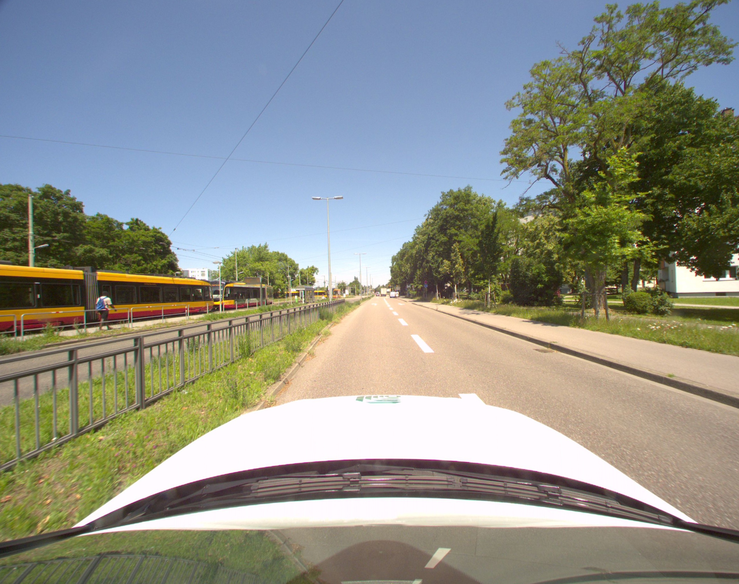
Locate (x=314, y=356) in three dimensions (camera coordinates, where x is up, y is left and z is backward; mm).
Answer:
(-1576, 1479, -6732)

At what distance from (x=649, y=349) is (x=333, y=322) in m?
10.9

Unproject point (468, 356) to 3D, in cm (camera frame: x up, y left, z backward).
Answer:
(-154, -221, -653)

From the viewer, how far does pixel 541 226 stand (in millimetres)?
30935

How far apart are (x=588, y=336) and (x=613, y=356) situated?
8.42 feet

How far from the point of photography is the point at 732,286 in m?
24.3

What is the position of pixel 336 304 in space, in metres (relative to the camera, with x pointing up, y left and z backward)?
(-1.00, 2.69, -19.45)

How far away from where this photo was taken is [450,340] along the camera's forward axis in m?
8.59

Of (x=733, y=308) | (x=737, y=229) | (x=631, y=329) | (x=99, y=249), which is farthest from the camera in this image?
(x=99, y=249)

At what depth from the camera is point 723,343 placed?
235 inches

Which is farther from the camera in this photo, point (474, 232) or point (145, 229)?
point (145, 229)

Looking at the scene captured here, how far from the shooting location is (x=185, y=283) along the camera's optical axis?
2502 centimetres

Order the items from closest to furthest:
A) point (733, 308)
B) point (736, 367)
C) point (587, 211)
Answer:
point (736, 367)
point (587, 211)
point (733, 308)

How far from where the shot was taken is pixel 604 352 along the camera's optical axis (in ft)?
20.3

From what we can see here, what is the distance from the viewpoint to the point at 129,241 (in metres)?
42.4

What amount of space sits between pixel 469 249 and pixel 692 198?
87.0 feet

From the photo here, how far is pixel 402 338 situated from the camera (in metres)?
9.27

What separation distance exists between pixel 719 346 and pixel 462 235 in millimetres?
34534

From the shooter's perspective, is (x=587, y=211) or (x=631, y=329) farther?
(x=587, y=211)

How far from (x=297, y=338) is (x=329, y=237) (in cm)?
1359

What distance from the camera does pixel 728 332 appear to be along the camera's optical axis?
6.63 m

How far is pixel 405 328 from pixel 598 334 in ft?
20.8

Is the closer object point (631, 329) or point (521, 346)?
point (521, 346)
